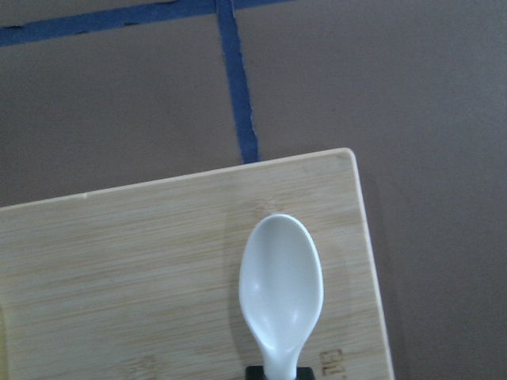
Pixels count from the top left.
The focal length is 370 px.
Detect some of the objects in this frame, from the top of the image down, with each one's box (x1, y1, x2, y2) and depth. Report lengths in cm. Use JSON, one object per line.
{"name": "blue tape", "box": [216, 0, 259, 163], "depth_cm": 18.1}
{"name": "blue tape", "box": [0, 0, 215, 47], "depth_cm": 17.9}
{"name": "wooden cutting board", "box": [0, 149, 393, 380], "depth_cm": 15.7}

